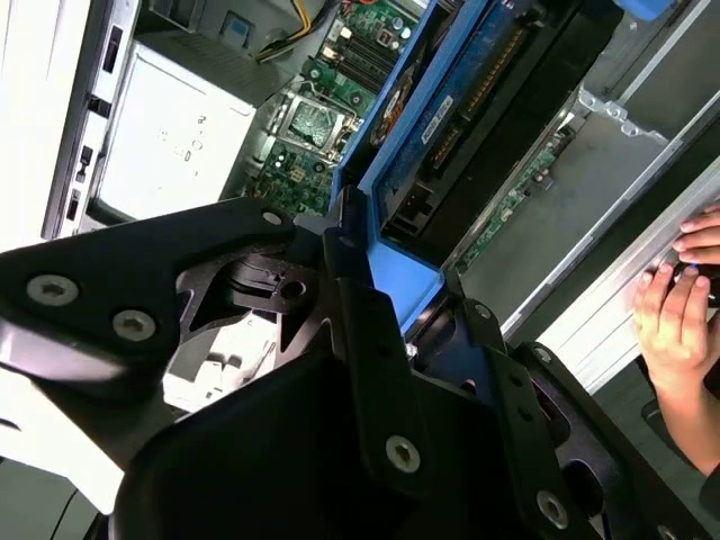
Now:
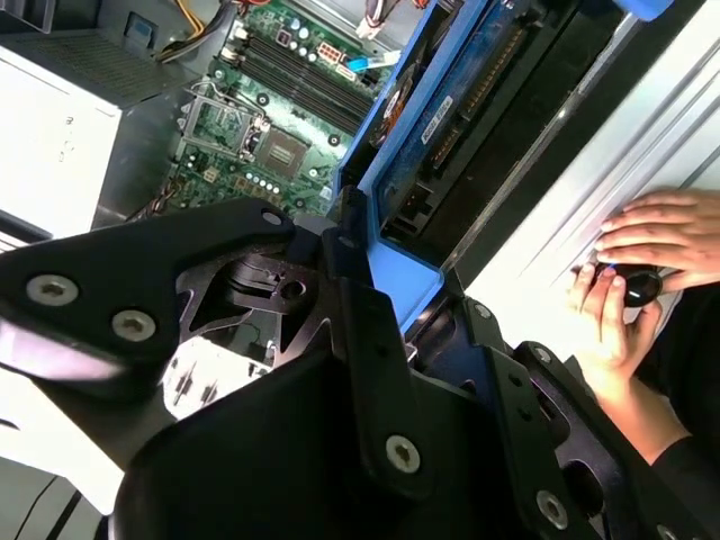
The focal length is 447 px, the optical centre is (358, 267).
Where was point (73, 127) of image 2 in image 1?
[204, 126]
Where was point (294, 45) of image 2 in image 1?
[395, 45]
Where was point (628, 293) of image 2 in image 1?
[709, 293]
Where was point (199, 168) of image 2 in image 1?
[286, 168]
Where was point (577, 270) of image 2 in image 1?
[653, 270]
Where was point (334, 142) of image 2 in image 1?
hidden
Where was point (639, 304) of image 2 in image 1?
[716, 305]
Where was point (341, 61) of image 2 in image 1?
hidden
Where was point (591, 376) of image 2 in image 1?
[659, 376]
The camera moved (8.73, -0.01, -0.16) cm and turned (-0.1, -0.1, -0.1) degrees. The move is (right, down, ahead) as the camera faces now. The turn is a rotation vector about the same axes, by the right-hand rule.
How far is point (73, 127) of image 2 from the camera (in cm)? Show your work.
Match in image 1: (204, 126)
Lens distortion: small
Without the rotation = (204, 126) rotated by (0.1, 0.1, 0.1) degrees = (205, 125)
Disparity in x = 205 - 73 = 132 px
Pixels from centre = 205 - 358 = -153 px
Depth = (focal length * move right - pixels from centre * move ahead) / disparity = (447 * 8.73 - (-153) * (-0.16)) / 132 = (3902.31 - 24.48) / 132 = 3877.83 / 132 = 29.4 cm
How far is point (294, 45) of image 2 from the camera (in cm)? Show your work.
Match in image 1: (395, 45)
Lens distortion: small
Without the rotation = (395, 45) rotated by (0.1, 0.1, 0.1) degrees = (396, 44)
Disparity in x = 396 - 294 = 102 px
Pixels from centre = 396 - 358 = 38 px
Depth = (focal length * move right - pixels from centre * move ahead) / disparity = (447 * 8.73 - 38 * (-0.16)) / 102 = (3902.31 - (-6.08)) / 102 = 3908.39 / 102 = 38.3 cm
